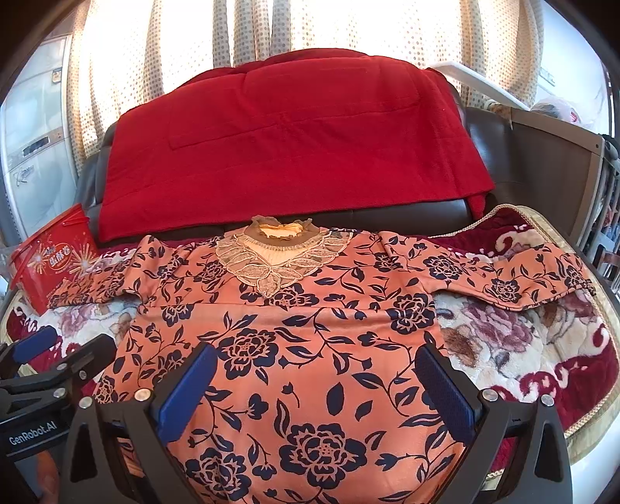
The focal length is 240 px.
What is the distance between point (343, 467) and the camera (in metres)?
0.163

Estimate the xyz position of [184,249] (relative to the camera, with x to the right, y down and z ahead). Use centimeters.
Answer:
(-28.8, -4.9, 47.3)

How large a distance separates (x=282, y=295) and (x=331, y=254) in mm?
136

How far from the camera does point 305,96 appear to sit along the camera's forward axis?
1.841 feet

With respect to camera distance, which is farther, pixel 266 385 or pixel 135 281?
pixel 135 281

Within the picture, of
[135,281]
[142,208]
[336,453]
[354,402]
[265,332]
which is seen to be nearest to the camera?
[336,453]

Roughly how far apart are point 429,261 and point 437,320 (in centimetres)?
15.8

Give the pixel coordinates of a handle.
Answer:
(31, 262)

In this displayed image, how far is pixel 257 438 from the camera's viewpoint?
7.38 inches

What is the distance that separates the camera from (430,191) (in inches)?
21.72

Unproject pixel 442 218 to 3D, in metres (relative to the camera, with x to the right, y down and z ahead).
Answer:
(0.345, -0.144, 0.564)

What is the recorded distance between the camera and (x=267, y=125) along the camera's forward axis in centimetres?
58.3

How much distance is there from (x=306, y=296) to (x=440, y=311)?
8.02 inches

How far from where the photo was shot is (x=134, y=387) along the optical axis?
223 mm

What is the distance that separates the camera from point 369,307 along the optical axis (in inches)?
12.60

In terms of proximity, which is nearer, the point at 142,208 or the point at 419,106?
the point at 419,106

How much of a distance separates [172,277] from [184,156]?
1.494 feet

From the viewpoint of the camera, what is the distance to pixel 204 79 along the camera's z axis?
2.019 ft
